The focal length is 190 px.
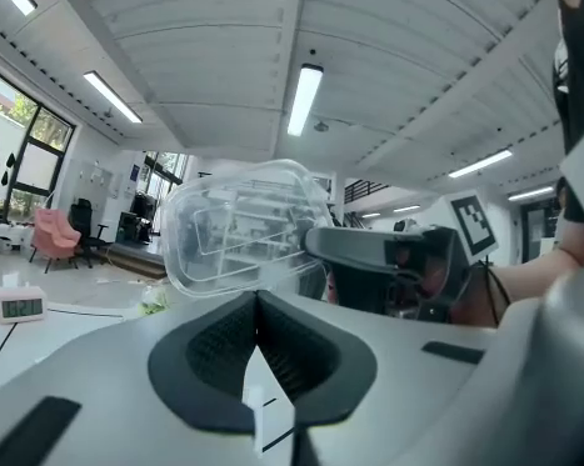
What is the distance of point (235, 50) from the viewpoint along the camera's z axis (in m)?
1.299

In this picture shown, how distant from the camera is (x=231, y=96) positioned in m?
2.032

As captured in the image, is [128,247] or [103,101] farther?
[128,247]

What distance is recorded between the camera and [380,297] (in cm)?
16.6

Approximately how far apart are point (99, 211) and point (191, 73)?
330.5 cm

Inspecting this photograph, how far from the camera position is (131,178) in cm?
356.6

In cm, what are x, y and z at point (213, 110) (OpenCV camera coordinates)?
(-115.7, -186.8, 231.5)

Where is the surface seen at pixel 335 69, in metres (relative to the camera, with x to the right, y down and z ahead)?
(0.545, -1.697, 1.562)

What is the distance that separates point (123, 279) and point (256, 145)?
3.366 meters

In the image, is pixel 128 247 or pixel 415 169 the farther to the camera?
pixel 415 169

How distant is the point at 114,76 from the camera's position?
4.233 ft

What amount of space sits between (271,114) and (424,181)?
13.299 ft

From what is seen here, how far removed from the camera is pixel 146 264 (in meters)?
2.810

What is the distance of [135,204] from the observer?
384.0 cm

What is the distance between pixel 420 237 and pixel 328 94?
2519 millimetres

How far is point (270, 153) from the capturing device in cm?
352.5

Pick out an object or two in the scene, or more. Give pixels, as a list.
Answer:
- clear box [231, 226]

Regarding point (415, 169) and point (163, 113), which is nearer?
point (163, 113)
